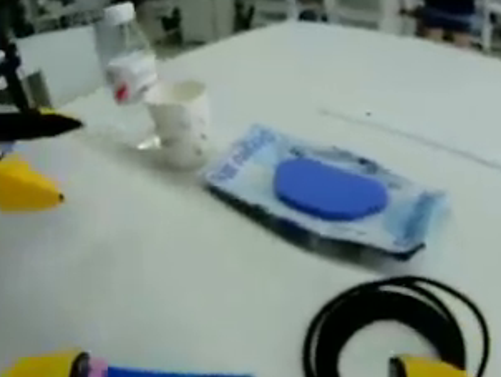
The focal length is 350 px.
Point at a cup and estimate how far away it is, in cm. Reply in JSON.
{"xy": [178, 105], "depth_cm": 31.7}
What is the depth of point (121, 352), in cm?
20.9
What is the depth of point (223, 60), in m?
0.70
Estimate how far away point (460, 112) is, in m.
0.43
